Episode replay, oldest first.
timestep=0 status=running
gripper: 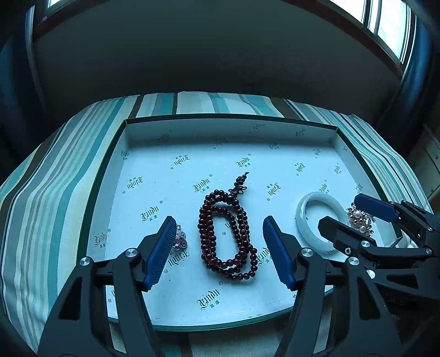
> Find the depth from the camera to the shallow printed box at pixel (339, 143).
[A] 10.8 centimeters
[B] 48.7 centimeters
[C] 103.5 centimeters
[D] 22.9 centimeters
[D]
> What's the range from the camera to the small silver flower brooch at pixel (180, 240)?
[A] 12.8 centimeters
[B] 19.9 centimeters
[A]
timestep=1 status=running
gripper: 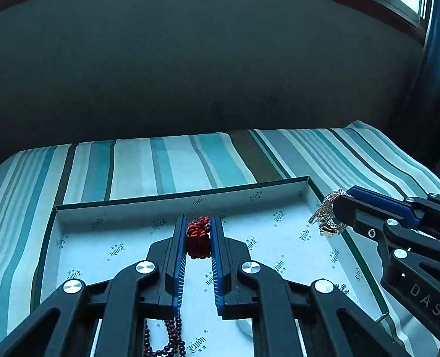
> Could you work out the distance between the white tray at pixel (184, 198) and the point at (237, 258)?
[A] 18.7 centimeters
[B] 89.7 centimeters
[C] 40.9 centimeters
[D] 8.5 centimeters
[A]
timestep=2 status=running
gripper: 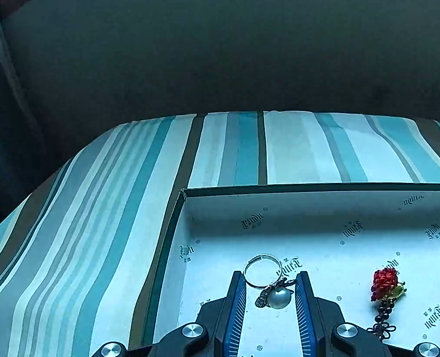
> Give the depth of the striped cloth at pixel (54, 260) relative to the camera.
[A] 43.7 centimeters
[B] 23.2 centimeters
[B]
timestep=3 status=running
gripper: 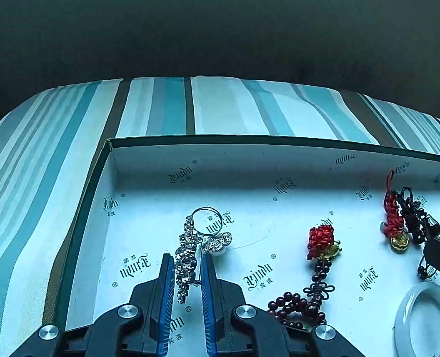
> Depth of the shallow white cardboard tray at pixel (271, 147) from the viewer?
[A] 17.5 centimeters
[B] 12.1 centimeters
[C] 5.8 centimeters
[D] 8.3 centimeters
[A]
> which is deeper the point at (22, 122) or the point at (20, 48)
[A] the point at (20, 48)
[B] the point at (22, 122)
[A]
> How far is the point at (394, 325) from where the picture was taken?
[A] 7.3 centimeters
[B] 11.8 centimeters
[B]
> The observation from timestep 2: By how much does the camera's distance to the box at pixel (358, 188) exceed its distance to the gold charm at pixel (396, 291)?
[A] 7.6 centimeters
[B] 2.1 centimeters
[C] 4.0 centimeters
[C]
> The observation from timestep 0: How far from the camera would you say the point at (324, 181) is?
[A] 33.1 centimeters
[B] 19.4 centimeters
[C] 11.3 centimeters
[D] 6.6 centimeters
[B]
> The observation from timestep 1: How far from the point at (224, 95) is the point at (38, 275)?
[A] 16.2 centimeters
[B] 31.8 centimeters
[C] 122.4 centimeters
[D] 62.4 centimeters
[D]
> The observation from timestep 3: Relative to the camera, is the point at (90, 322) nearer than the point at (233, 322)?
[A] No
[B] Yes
[A]
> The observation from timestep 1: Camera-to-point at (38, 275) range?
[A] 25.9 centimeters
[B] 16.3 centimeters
[B]
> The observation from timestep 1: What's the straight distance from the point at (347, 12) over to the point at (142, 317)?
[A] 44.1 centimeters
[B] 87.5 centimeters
[B]
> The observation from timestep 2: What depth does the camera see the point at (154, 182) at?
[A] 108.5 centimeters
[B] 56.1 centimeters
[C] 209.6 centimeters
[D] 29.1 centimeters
[D]
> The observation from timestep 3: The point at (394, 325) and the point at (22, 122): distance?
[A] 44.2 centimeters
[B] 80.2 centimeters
[A]
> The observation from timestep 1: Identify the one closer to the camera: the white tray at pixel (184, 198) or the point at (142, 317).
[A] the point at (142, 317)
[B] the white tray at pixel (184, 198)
[A]
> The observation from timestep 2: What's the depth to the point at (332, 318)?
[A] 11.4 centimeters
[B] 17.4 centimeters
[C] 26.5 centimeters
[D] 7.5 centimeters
[D]
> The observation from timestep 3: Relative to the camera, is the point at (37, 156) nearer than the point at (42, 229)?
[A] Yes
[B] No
[B]
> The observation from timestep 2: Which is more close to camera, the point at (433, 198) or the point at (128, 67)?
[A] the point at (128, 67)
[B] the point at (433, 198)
[B]
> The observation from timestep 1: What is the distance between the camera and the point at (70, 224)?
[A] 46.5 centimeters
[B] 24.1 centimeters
[B]
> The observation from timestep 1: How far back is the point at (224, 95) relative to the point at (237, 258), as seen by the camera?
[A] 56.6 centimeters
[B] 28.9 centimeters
[A]
